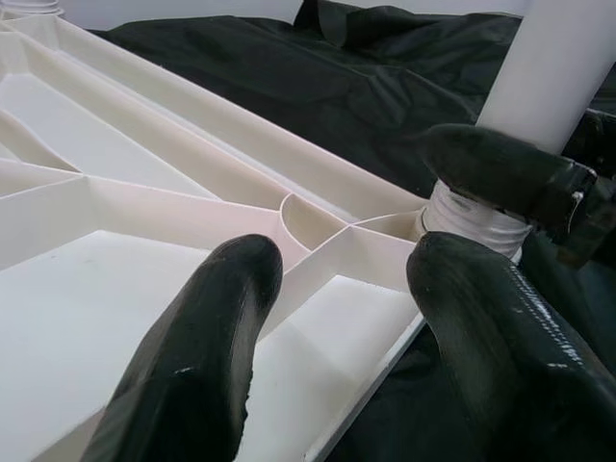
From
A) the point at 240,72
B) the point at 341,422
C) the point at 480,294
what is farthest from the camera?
the point at 240,72

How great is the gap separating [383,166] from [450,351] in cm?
24.3

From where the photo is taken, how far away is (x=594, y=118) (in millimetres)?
153

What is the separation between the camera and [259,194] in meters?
0.227

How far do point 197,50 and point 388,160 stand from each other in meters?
0.266

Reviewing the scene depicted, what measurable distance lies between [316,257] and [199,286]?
0.109m

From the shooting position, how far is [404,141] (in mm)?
353

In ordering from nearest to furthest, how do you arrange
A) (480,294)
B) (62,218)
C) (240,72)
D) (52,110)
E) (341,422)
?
(480,294)
(341,422)
(62,218)
(52,110)
(240,72)

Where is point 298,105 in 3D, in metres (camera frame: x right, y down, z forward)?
(-0.011, -0.119, 0.377)

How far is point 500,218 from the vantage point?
17.0 cm

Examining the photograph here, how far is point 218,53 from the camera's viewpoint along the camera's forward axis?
1.425ft

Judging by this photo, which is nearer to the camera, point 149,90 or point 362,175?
point 362,175

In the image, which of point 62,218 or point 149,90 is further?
point 149,90

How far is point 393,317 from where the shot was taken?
17.7 centimetres

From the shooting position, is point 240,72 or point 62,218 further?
point 240,72

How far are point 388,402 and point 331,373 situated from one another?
0.026 metres

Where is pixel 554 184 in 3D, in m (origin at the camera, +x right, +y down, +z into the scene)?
(0.089, -0.016, 0.142)

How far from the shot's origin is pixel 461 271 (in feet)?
0.246

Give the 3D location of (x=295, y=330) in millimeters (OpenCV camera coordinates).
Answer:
(-6, 42, 164)

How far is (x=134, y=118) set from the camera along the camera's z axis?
11.07 inches

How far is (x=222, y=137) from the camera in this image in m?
0.286

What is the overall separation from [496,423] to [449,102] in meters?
0.453

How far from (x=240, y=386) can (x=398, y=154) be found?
289 millimetres
